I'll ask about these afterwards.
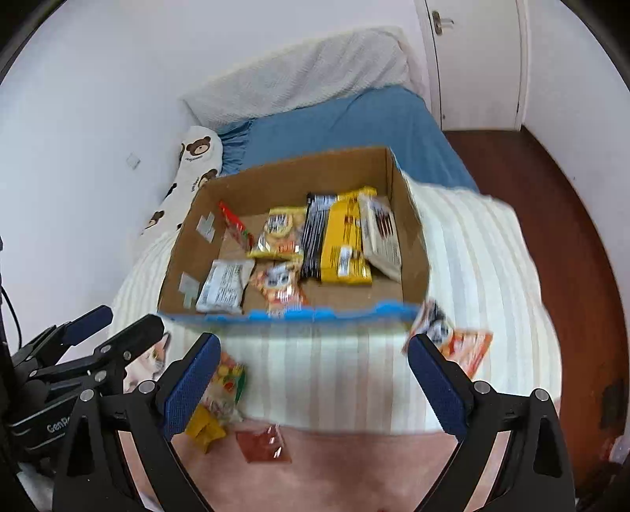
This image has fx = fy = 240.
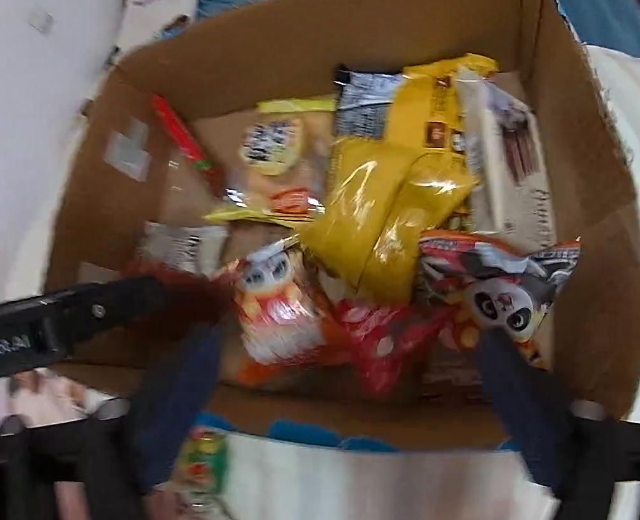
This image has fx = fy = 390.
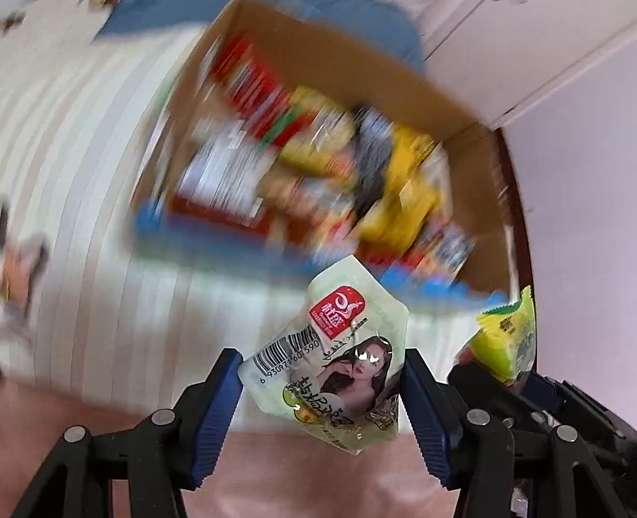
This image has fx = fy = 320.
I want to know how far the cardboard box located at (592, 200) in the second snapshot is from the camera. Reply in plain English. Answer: Relative to the camera, the cardboard box located at (592, 200) in the second snapshot sits at a depth of 149 millimeters.
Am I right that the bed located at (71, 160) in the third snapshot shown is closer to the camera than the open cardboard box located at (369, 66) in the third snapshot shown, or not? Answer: Yes
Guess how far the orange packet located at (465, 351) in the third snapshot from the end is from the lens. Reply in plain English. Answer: The depth of the orange packet located at (465, 351) in the third snapshot from the end is 253 millimeters.
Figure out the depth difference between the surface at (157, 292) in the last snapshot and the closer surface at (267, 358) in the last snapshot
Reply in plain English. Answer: The camera's distance to the surface at (157, 292) in the last snapshot is greater than its distance to the surface at (267, 358) in the last snapshot by 132 millimeters.
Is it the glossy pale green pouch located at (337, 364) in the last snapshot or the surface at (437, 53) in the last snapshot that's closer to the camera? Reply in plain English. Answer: Comparing the glossy pale green pouch located at (337, 364) in the last snapshot and the surface at (437, 53) in the last snapshot, the smaller distance from the camera belongs to the glossy pale green pouch located at (337, 364) in the last snapshot.
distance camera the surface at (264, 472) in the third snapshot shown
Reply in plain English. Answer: Looking through the camera, the surface at (264, 472) in the third snapshot shown is about 256 millimeters away.
